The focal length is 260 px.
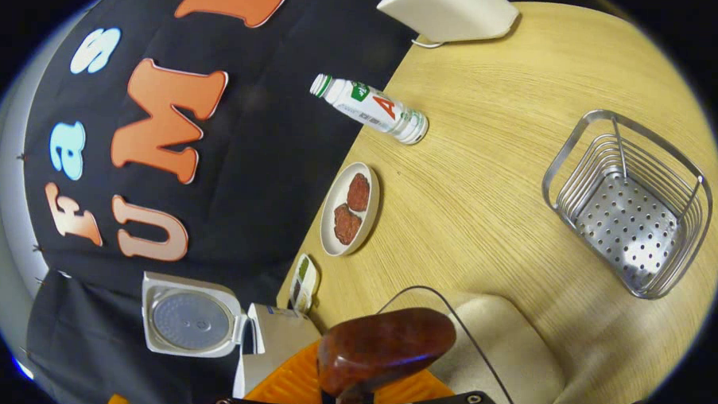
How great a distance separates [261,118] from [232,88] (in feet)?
0.426

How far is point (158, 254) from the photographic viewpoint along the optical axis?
744 mm

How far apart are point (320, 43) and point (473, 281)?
2.242 ft

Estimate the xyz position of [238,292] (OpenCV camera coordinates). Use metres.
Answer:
(-0.542, 0.451, 0.985)

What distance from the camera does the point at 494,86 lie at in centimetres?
28.7

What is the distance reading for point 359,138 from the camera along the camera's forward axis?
2.120ft

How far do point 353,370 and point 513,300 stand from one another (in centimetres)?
20.4

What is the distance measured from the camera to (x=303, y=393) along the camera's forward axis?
0.071 metres

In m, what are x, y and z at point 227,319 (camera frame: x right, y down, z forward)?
(-0.306, 0.305, 0.478)

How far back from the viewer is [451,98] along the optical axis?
36.8 cm

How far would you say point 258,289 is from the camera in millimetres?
1014

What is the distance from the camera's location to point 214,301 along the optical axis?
0.450m

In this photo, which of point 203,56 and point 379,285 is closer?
point 379,285

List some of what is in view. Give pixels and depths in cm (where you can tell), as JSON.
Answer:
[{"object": "cooker", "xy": [276, 334], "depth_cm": 34.9}, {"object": "wooden spoon", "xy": [382, 342]}]

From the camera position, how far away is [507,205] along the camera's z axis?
9.51 inches

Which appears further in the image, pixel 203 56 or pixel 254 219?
pixel 254 219

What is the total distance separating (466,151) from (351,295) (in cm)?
35.3

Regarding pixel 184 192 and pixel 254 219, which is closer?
pixel 184 192
